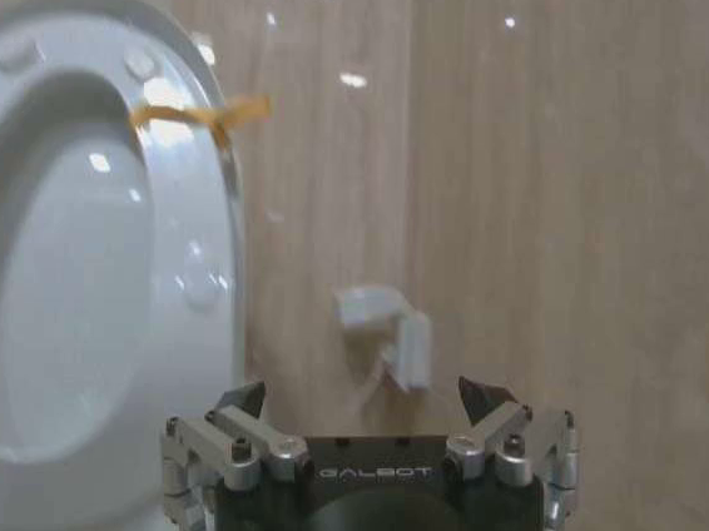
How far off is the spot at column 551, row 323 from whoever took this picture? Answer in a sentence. In this image, the depth of the spot at column 551, row 323 is roughly 42.0 cm.
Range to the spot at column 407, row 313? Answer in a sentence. In this image, the depth of the spot at column 407, row 313 is roughly 65.5 cm.
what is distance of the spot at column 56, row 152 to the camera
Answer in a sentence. The picture puts the spot at column 56, row 152 at a depth of 45.1 cm.
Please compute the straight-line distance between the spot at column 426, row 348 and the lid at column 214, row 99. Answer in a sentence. The distance of the spot at column 426, row 348 from the lid at column 214, row 99 is about 41.9 cm.
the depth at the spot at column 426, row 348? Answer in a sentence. The camera is separated from the spot at column 426, row 348 by 65.8 cm.
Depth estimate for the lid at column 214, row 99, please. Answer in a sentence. The z-distance from the camera to the lid at column 214, row 99 is 45.5 cm.
